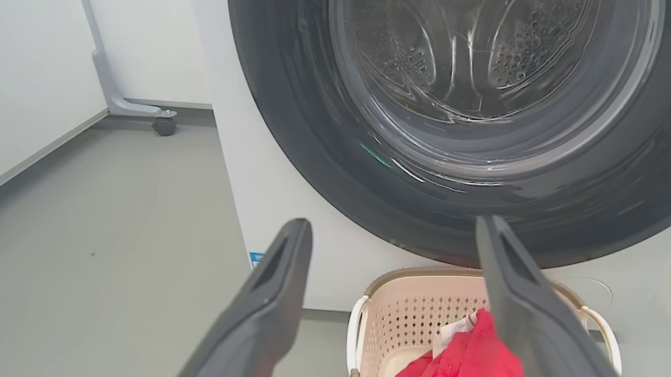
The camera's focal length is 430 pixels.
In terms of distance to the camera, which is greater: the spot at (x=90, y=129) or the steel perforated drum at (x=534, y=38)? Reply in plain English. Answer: Between the steel perforated drum at (x=534, y=38) and the spot at (x=90, y=129), the one that lies farther from the camera is the spot at (x=90, y=129).
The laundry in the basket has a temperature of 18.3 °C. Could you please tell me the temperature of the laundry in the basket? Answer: The laundry in the basket has a temperature of 18.3 °C.
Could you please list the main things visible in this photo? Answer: I can see a front-loading washing machine, a basket with cloth in it, two gripper fingers, a caster wheel on a stand and a grey floor.
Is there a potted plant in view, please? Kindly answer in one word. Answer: No
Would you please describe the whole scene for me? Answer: A white front-loading machine with a dark round rim and a metal drum fills much of the view. Below it sits a pale perforated basket holding red and white fabric, with two grey gripper fingers reaching in from the bottom edge. To the left are a plain grey floor, white panels and a stand with a caster wheel.
